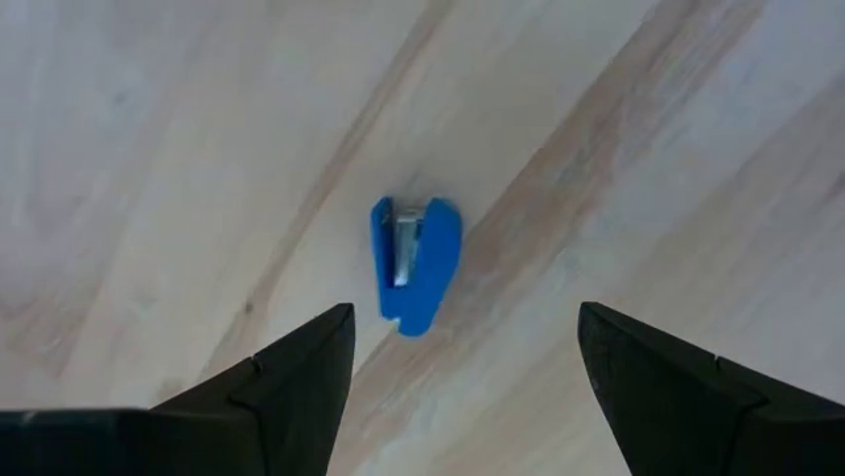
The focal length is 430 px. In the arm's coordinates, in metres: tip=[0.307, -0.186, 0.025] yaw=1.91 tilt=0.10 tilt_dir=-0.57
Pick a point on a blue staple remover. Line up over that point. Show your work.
Blue staple remover: pixel (416, 262)
Going straight down, the gripper lands at: (465, 257)
Gap right in the image ≈ -0.015 m
Gap up in the image ≈ 0.003 m
Image right, in the arm's axes = (cos(yaw), sin(yaw)) = (cos(1.91), sin(1.91)) = (-0.333, 0.943)
Image up, in the arm's axes = (-sin(yaw), cos(yaw)) = (-0.943, -0.333)
Move = gap right · image right + gap up · image up = -0.015 · (-0.333, 0.943) + 0.003 · (-0.943, -0.333) = (0.002, -0.015) m
Target = tip + move = (0.307, -0.186) + (0.002, -0.015) = (0.309, -0.201) m
Length of the move = √(0.002² + (-0.015)²) = 0.015 m
Lined up before the move (within 0.02 m)? 0.015 < 0.02, so yes
